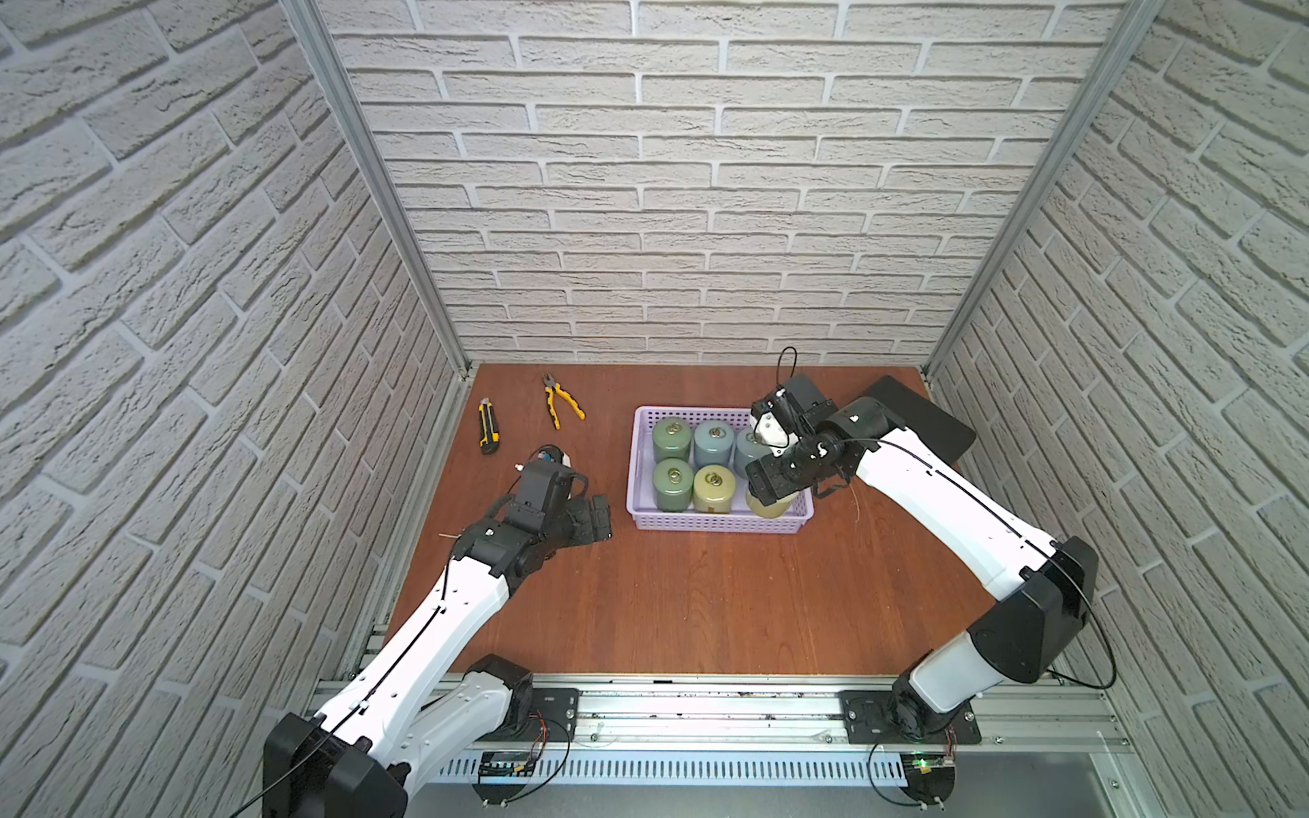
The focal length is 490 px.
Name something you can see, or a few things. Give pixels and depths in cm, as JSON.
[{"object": "yellow black utility knife", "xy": [489, 440], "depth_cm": 106.8}, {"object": "yellow black pliers", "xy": [552, 387], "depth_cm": 116.3}]
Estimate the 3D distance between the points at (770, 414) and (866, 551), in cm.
45.8
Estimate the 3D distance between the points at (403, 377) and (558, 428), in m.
0.32
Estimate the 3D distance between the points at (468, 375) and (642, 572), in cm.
68.5
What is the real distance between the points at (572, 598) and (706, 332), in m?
0.67
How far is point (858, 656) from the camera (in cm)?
82.1
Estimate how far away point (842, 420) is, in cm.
55.5
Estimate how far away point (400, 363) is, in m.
1.00
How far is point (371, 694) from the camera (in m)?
0.42
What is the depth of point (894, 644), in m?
0.83
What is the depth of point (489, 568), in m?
0.52
